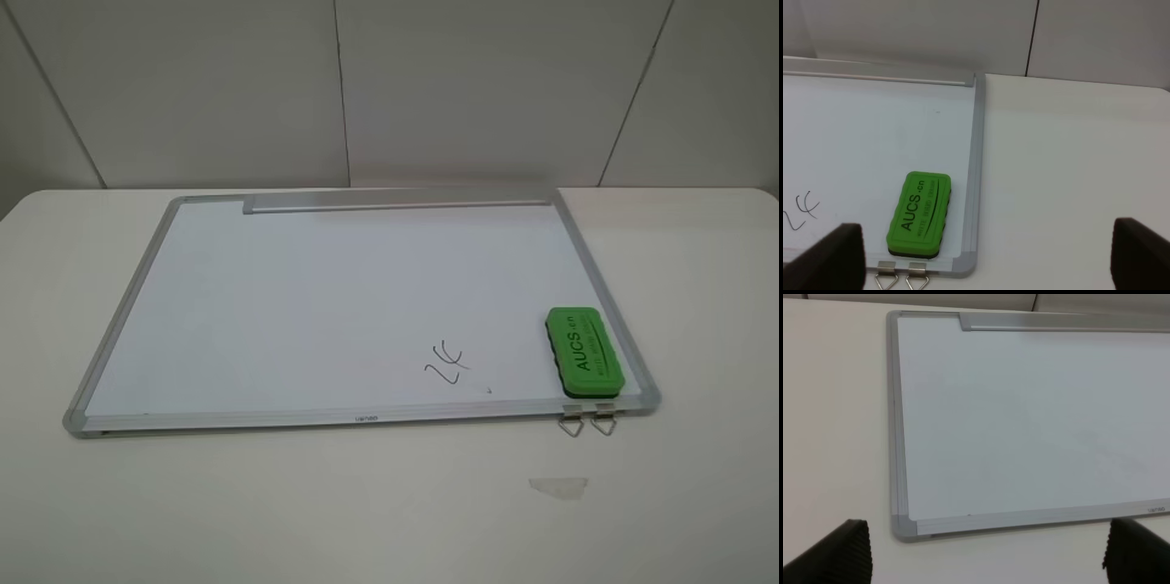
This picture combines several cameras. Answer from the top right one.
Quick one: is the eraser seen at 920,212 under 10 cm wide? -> yes
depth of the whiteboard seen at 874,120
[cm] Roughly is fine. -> 55 cm
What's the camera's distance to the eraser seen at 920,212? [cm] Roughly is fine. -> 42 cm
